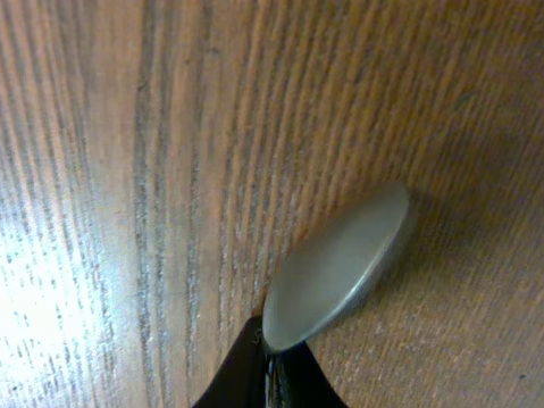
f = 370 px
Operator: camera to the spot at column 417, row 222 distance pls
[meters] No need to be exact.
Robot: 0.09 m
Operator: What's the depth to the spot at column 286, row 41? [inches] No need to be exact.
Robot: 3 in
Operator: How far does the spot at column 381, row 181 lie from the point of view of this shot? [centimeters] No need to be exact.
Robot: 8 cm
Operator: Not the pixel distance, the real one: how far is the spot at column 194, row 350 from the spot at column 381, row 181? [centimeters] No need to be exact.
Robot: 7 cm
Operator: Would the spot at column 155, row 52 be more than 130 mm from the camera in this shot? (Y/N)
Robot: N
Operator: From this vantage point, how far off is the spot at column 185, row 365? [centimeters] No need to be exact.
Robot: 10 cm
